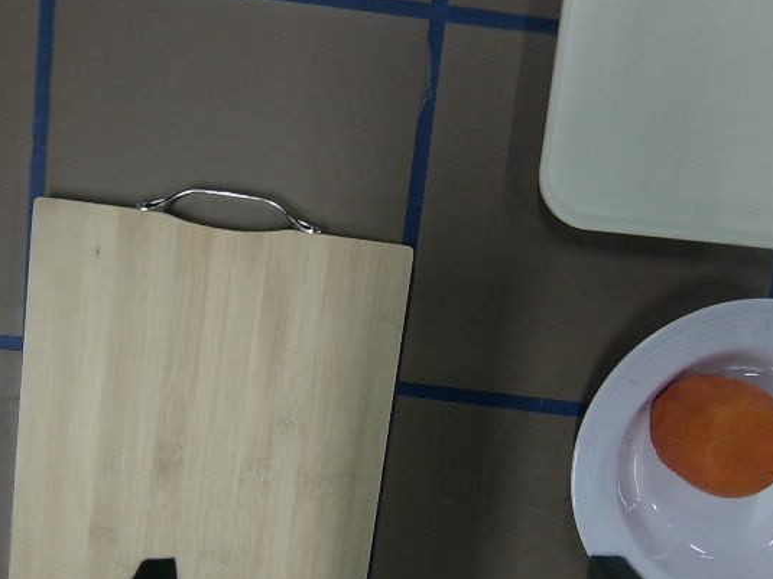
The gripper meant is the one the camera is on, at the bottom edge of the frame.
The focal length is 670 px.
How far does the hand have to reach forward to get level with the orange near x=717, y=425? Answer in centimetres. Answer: 21.9 cm.
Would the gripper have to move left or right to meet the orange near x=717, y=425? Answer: Right.
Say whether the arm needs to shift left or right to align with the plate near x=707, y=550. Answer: Right.
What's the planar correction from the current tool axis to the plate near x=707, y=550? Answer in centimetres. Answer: 24.5 cm to the right, then 12.0 cm down.
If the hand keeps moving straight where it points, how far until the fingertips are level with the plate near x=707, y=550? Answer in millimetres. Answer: 278 mm.
